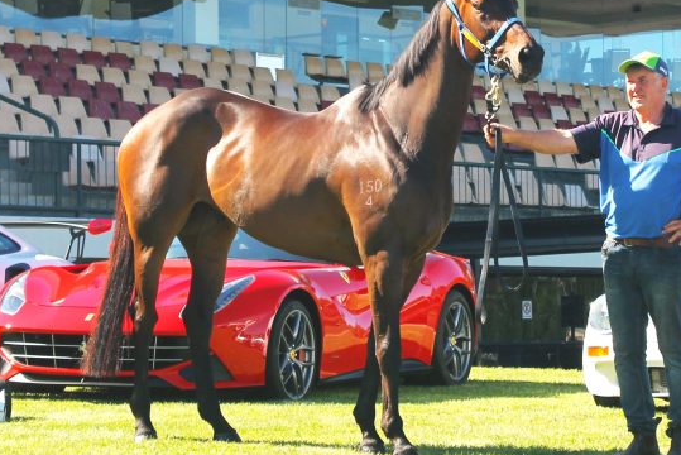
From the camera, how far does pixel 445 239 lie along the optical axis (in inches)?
759

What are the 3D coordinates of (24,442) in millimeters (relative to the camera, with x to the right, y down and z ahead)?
(-1586, 1082, 9647)

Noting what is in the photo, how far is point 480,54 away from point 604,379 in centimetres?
410

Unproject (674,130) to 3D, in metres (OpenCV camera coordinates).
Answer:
(1.61, -0.46, 9.03)

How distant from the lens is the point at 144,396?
1010cm

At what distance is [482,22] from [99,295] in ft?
14.9

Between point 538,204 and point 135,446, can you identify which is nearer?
point 135,446

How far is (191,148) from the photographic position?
1023 cm

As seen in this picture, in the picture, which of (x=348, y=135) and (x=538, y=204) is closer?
(x=348, y=135)

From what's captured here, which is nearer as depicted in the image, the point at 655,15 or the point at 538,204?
the point at 538,204

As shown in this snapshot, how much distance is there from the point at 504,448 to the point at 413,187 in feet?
4.89

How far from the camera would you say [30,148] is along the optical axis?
72.9 feet

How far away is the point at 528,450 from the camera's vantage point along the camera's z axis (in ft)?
31.7

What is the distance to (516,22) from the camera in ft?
29.4

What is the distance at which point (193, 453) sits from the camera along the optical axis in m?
9.26

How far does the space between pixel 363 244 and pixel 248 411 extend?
2.83m

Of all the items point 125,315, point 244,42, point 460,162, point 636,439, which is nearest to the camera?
point 636,439

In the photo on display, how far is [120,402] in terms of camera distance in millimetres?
12869

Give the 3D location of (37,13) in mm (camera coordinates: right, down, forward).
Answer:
(-5172, -3661, 32460)

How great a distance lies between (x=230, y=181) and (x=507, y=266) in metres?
12.7

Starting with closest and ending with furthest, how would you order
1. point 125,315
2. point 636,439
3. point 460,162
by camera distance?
point 636,439 < point 125,315 < point 460,162

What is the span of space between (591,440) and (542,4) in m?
32.2

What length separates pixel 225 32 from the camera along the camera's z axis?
1385 inches
